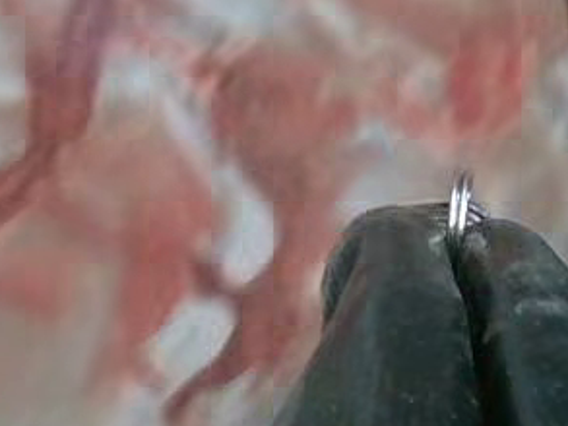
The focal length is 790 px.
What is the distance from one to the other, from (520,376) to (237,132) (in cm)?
16.1

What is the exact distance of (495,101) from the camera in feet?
0.84

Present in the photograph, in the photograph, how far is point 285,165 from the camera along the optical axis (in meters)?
0.22

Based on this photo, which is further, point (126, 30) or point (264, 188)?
point (264, 188)

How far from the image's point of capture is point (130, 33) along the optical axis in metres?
0.19

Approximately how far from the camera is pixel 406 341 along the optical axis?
0.204 feet

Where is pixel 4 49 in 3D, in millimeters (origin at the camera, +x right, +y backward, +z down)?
(-61, -181, -36)

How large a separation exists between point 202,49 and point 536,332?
0.15 m

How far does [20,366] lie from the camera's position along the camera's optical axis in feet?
0.67

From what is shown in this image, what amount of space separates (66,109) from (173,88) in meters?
0.03

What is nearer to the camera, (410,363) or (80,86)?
(410,363)

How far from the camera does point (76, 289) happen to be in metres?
0.20

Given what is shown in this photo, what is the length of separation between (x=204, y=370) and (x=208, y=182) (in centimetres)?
5.6

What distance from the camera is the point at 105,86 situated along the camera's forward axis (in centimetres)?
19.4

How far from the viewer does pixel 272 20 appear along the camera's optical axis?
0.21 meters

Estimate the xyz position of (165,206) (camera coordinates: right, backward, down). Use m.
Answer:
(-0.030, -0.209, -0.002)

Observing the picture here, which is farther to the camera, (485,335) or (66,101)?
(66,101)
